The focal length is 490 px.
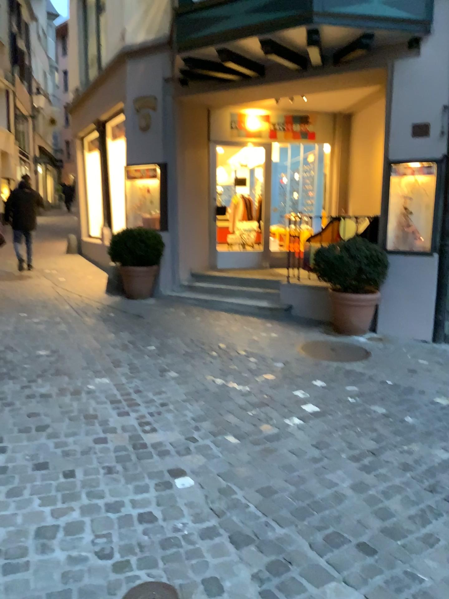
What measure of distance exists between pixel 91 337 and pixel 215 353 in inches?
51.1

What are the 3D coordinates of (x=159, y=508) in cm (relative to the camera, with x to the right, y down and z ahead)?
(-29, 95, 219)

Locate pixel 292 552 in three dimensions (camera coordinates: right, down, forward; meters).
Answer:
(0.27, 1.02, 1.94)

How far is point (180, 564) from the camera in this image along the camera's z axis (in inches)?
73.3

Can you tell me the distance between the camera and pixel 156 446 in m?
2.77

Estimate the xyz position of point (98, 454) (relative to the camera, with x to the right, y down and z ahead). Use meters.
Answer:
(-0.67, 0.87, 2.66)

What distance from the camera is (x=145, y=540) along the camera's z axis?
1979mm

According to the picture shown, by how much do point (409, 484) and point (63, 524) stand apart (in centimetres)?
165

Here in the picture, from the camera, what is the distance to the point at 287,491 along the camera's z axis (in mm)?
2361

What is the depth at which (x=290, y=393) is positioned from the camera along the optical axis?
144 inches

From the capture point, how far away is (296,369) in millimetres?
4180

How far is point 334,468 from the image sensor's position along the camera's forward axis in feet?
8.54

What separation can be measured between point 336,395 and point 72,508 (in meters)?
2.11

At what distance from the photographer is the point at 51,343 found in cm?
462

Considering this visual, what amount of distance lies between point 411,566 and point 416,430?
4.31 ft

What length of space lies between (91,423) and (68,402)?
38cm

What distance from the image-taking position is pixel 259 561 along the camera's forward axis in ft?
6.19
